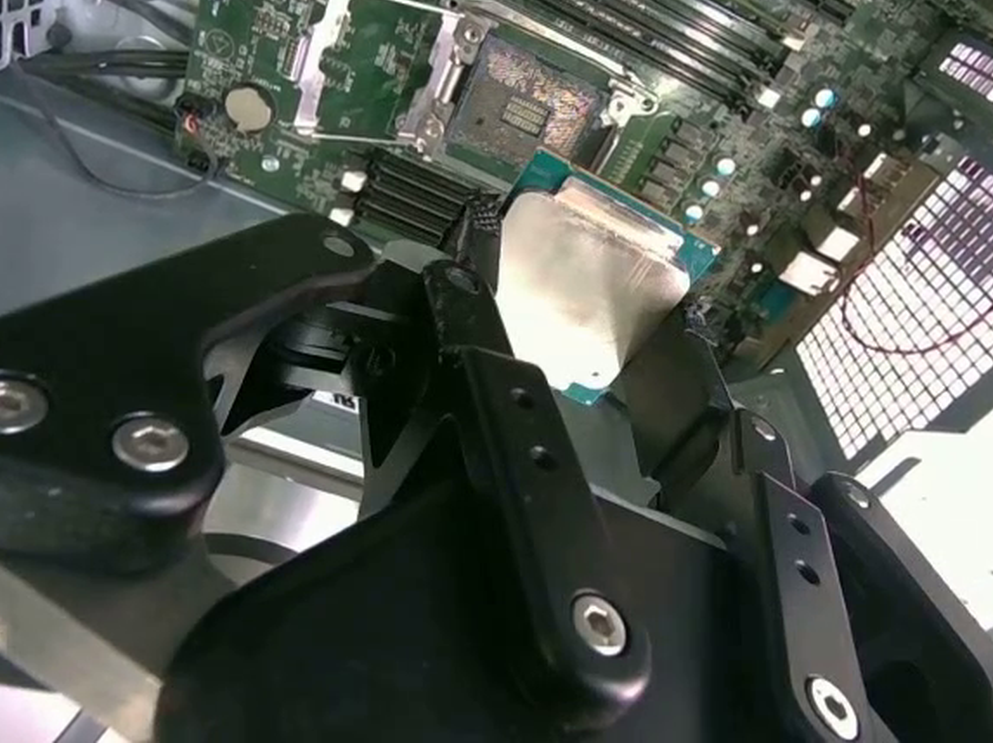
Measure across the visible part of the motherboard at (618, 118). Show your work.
True span ≈ 31.8 cm
Edges: (189, 118), (903, 118)
Span in pixels = 903 - 189 = 714 px
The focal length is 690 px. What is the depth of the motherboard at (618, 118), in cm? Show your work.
Depth = focal length · true span / span in pixels = 690 · 31.8 / 714 = 30.7 cm
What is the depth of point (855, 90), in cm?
29.8
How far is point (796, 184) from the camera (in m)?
0.32
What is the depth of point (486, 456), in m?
0.08
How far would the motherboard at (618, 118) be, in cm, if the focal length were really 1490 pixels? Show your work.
Depth = focal length · true span / span in pixels = 1490 · 31.8 / 714 = 66.4 cm
